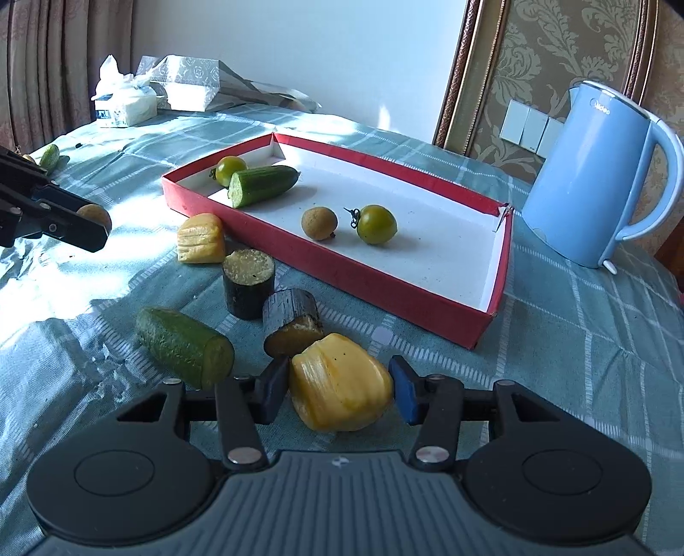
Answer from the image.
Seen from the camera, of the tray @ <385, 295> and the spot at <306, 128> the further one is the spot at <306, 128>.
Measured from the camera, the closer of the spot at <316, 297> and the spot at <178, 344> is the spot at <178, 344>.
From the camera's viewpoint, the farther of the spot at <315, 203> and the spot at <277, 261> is the spot at <315, 203>.
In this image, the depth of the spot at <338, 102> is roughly 720 mm.
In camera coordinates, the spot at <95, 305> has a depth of 186 mm.
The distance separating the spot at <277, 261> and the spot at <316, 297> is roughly 47 mm.
